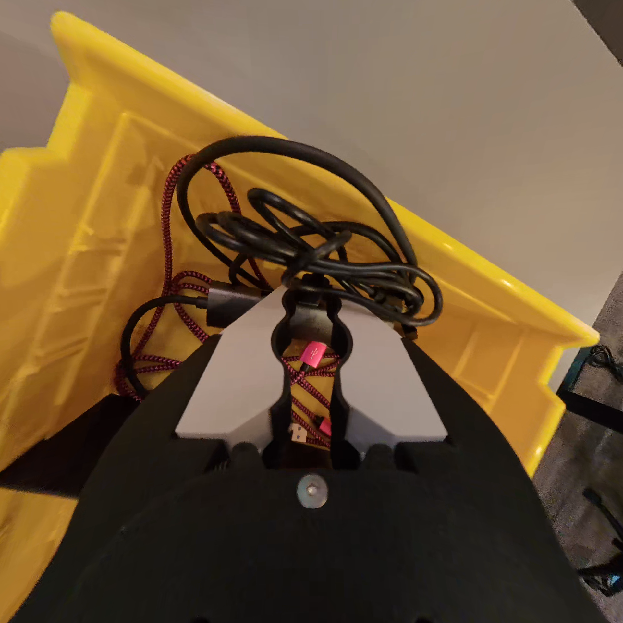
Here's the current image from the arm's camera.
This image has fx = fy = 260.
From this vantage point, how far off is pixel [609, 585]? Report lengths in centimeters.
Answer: 149.7
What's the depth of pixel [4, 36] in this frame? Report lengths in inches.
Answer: 5.2
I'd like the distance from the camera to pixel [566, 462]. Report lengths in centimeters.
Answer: 134.3
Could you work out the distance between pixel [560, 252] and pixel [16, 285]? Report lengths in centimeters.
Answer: 35.2
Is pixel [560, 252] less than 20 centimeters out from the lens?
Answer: no
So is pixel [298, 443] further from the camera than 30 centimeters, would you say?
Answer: no
